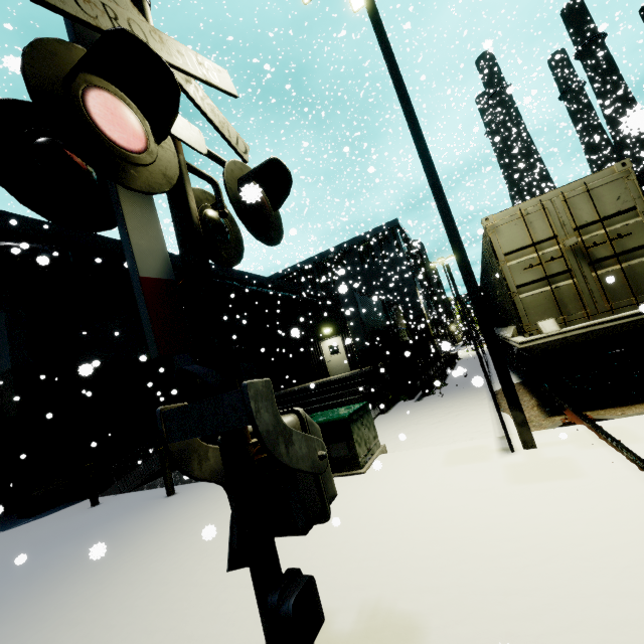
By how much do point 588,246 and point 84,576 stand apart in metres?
10.1

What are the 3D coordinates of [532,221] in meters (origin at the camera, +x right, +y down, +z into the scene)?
(4.27, -2.03, 6.52)

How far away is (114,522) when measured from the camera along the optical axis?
707cm

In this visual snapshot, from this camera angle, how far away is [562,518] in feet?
9.81

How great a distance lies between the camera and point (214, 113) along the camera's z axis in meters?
2.84

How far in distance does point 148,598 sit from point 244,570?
1107mm

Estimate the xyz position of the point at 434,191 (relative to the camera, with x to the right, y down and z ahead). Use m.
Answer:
(1.89, -2.19, 5.41)

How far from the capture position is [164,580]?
3.95 metres

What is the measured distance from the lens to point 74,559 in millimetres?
5484

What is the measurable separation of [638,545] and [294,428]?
2.80 meters

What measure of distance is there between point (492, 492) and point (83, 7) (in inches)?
215

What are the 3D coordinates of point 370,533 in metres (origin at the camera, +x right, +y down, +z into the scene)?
(0.56, 2.42, 3.67)

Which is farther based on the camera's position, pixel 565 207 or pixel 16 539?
pixel 16 539

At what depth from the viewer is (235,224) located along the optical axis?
3.27 m

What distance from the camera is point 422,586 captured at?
266 cm

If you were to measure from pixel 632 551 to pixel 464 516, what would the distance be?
139 centimetres

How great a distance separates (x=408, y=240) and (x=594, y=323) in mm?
37533

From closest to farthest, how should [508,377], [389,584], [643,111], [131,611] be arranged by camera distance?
[643,111], [389,584], [131,611], [508,377]

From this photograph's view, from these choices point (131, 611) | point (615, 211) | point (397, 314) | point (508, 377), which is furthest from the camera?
point (397, 314)

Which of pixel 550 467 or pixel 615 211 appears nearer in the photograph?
pixel 550 467

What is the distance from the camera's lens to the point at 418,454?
5910mm

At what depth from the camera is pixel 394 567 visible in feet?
9.78

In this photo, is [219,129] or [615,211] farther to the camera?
[615,211]
